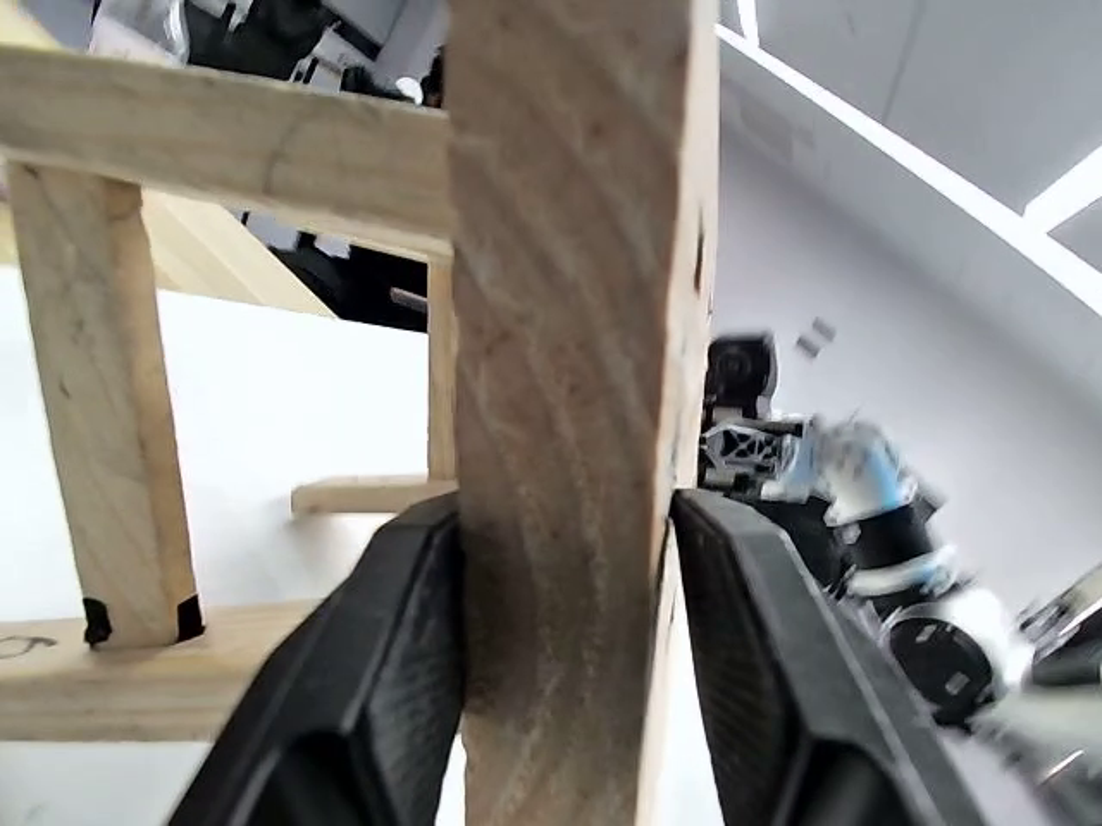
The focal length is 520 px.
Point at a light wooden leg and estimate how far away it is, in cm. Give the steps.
Pixel: (205, 138)
Opposite edges: (214, 201), (236, 76)
Span in pixels = √((236 - 214)² + (201 - 76)²) = 127 px
Real span ≈ 2.1 cm
Depth = focal length · real span / span in pixels = 520 · 2.1 / 127 = 8.6 cm
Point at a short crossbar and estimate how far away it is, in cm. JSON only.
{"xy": [86, 394], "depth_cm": 10.8}
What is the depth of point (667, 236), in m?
0.067
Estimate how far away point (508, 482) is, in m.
0.075
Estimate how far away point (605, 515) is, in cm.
7.4
